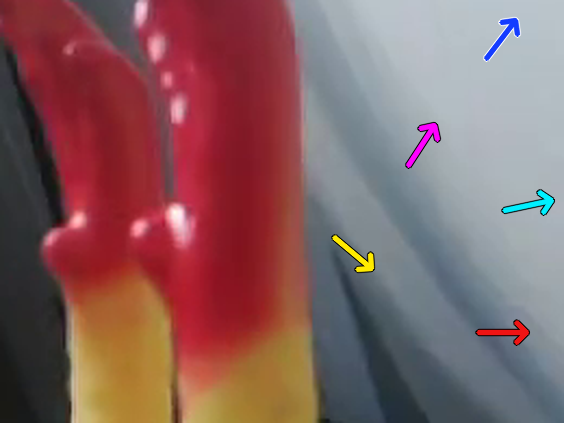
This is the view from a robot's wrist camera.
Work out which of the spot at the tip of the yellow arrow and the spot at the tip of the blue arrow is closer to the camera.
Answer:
the spot at the tip of the blue arrow
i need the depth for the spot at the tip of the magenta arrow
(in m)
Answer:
0.648 m
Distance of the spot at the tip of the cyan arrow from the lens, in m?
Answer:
0.600 m
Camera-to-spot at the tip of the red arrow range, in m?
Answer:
0.663 m
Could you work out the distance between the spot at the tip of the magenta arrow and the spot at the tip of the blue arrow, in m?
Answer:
0.098 m
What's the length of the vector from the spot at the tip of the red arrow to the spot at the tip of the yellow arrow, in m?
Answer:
0.132 m
